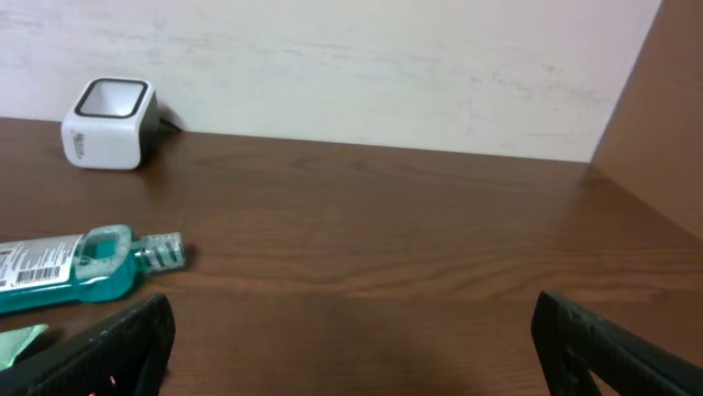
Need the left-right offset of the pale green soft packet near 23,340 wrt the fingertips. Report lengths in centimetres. 20.9 cm to the left
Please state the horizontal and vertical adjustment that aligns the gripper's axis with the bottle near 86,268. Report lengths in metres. 0.195 m to the left / 0.086 m down
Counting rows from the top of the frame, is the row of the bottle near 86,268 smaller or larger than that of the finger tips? Smaller
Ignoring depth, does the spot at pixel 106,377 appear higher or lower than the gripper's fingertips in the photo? Lower
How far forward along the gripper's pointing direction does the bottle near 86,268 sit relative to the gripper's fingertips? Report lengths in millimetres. 143 mm
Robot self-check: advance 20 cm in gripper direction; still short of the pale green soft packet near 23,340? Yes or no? No
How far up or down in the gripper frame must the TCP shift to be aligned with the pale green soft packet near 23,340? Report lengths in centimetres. 10.7 cm down
